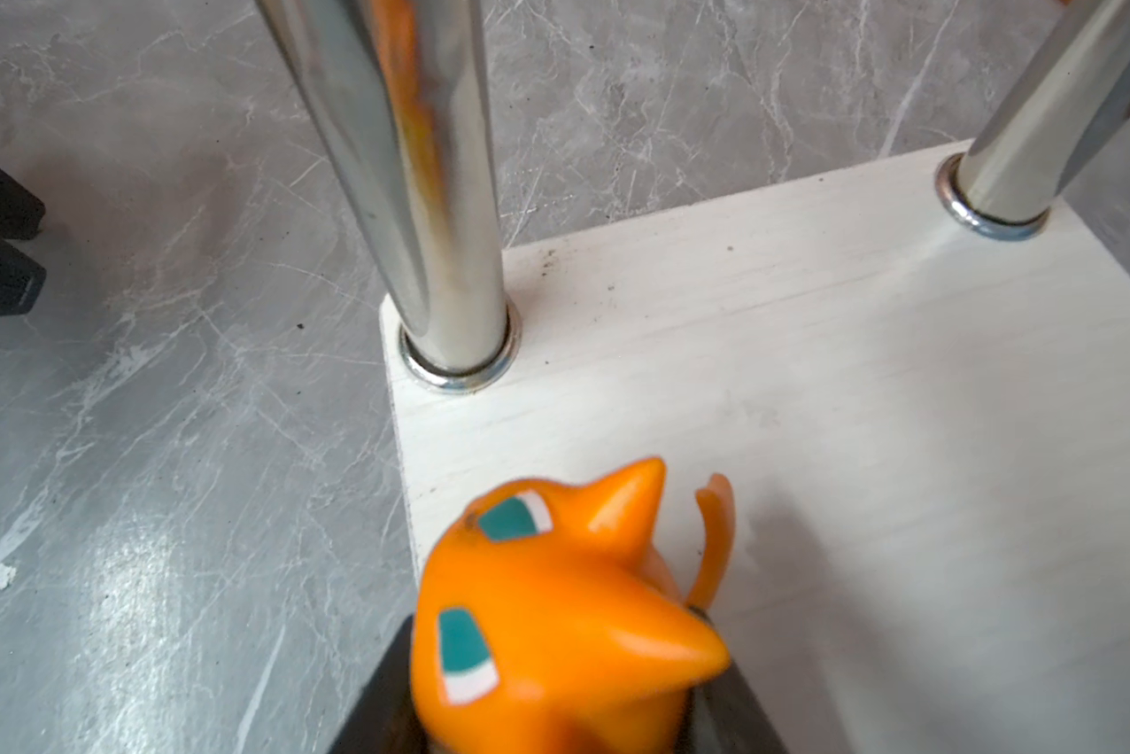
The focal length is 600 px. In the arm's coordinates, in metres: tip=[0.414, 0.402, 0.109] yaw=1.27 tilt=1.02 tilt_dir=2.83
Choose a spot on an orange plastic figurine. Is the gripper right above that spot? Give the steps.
Orange plastic figurine: pixel (561, 644)
Going straight down, the gripper lands at: (548, 641)
Offset right in the picture ≈ 0.001 m
Offset up in the picture ≈ -0.002 m
Picture right, in the arm's axes = (cos(yaw), sin(yaw)) = (cos(1.27), sin(1.27)) = (0.296, 0.955)
Picture up, in the arm's axes = (-sin(yaw), cos(yaw)) = (-0.955, 0.296)
Move = offset right · picture right + offset up · picture up = 0.001 · (0.296, 0.955) + (-0.002) · (-0.955, 0.296) = (0.002, 0.000) m
Target = tip + move = (0.414, 0.402) + (0.002, 0.000) = (0.416, 0.402) m
Length of the move = √(0.002² + 0.000²) = 0.002 m
Lined up (within 0.02 m)? 0.002 < 0.02, so yes
